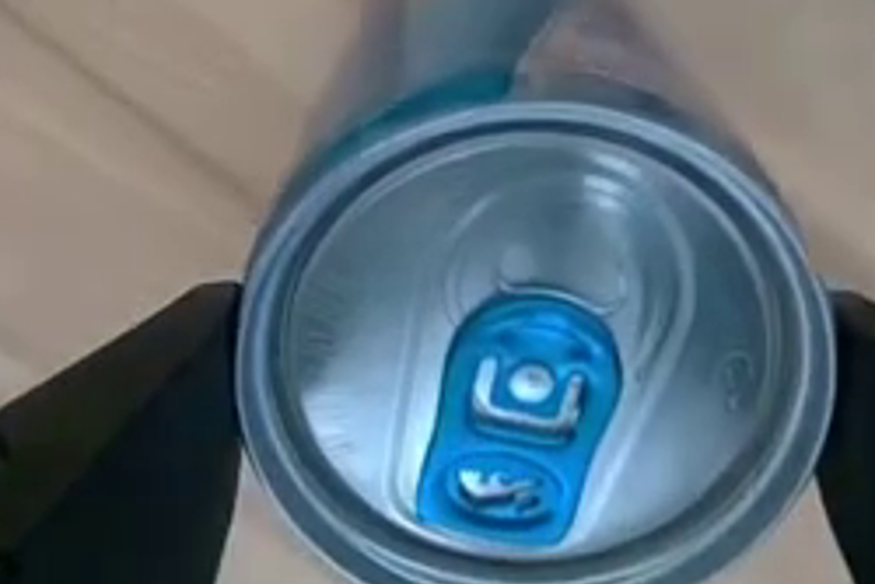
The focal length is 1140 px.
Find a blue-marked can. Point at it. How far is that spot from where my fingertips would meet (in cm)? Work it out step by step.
Where the fingertips would meet: at (533, 319), depth ≈ 10.9 cm
Blue-marked can: at (537, 344), depth ≈ 9.8 cm
Ahead = object depth - fingertip depth = 9.8 - 10.9 = -1.1 cm
Right of the fingertips ≈ -0.1 cm
Down from the fingertips ≈ 0.0 cm
Total distance = √(ahead² + right² + down²) = √((-1.1)² + (-0.1)² + 0.0²) = 1.1 cm
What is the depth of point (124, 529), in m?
0.071
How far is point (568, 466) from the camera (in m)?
0.099
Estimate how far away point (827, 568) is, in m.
0.265
